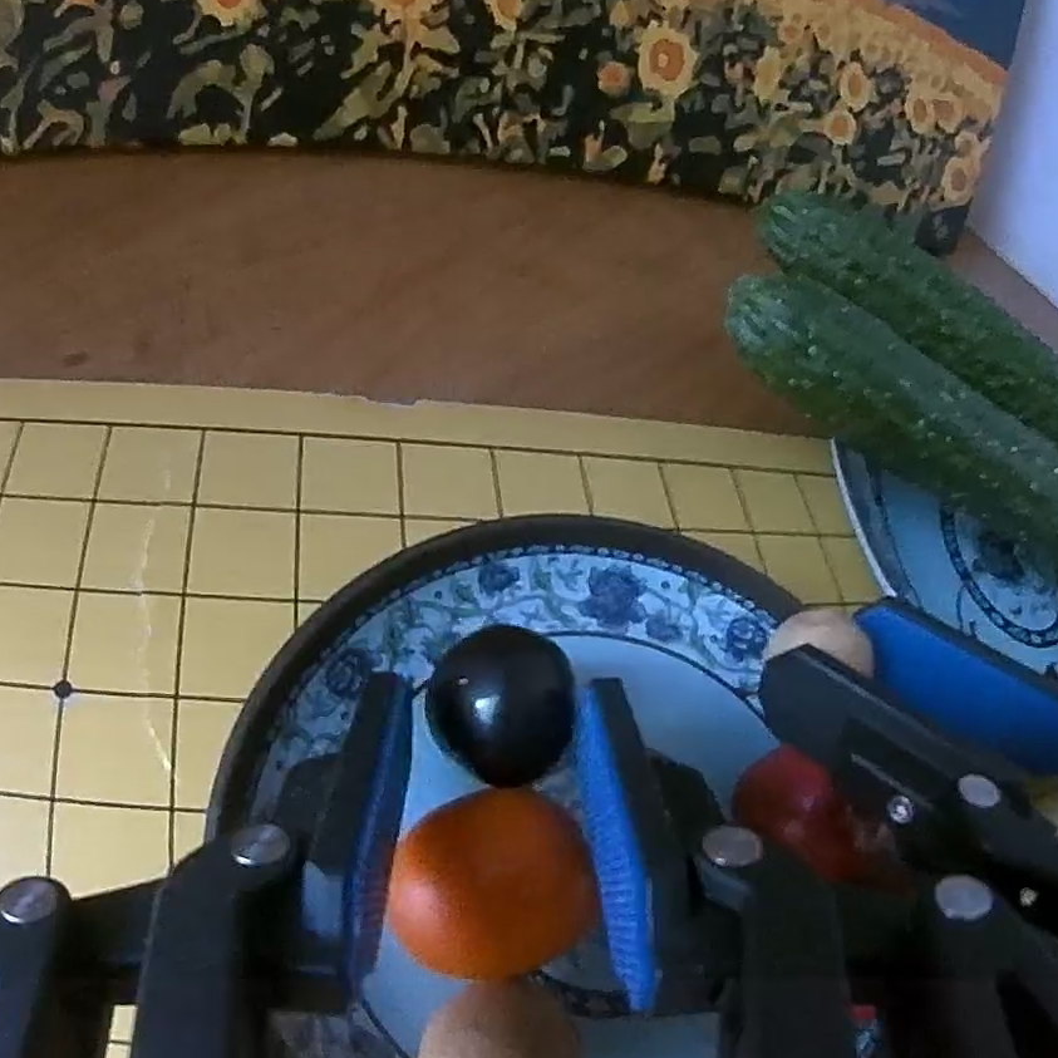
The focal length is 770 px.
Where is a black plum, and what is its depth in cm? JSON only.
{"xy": [501, 705], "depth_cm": 11.2}
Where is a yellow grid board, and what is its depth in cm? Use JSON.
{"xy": [21, 549], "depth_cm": 14.5}
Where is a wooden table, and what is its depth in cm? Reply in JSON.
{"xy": [272, 272], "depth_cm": 22.0}
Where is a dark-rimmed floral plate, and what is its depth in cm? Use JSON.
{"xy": [624, 580], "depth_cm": 16.8}
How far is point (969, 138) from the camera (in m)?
0.33
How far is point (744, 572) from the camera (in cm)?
16.9
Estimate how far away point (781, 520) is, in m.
0.21
